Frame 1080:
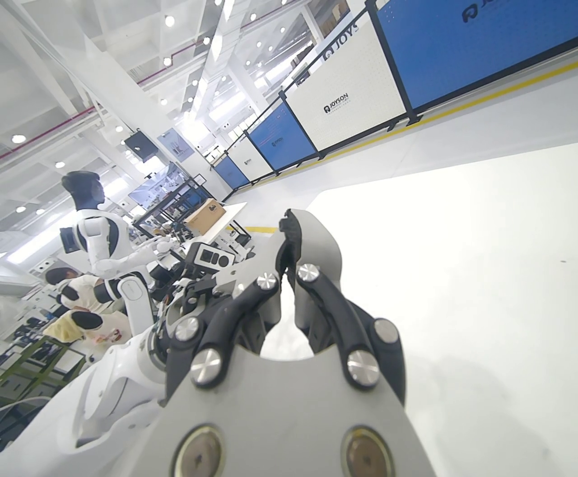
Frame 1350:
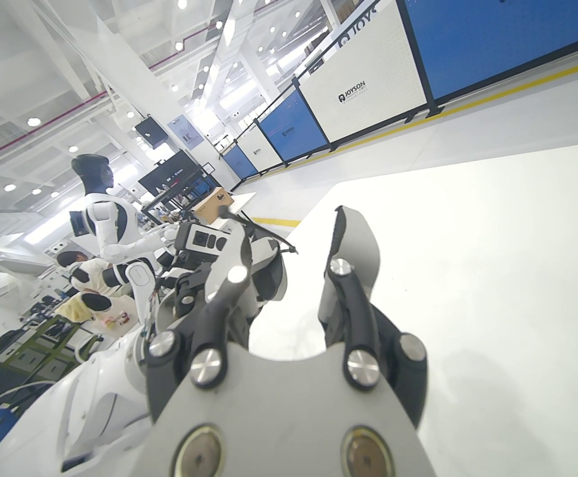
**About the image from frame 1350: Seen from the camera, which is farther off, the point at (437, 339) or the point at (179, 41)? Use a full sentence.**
Of the point at (437, 339) and the point at (179, 41), the one farther from the camera is the point at (179, 41).

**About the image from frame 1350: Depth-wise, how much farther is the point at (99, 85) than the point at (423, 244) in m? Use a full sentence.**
The difference in camera distance, the point at (99, 85) minus the point at (423, 244), is 3.35m.

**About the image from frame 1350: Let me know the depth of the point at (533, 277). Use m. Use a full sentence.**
From the lens, the point at (533, 277) is about 0.22m away.

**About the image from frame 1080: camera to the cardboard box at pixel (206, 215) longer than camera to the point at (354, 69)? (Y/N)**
N

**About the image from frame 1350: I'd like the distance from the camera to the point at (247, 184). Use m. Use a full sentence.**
The point at (247, 184) lies at roughly 5.20m from the camera.

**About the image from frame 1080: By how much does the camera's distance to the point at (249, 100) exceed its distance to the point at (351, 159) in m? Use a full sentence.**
Taking the point at (351, 159) as the reference, the point at (249, 100) is farther away by 2.70m.

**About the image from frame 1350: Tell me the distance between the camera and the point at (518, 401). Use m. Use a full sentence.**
The range from the camera to the point at (518, 401) is 0.17m.

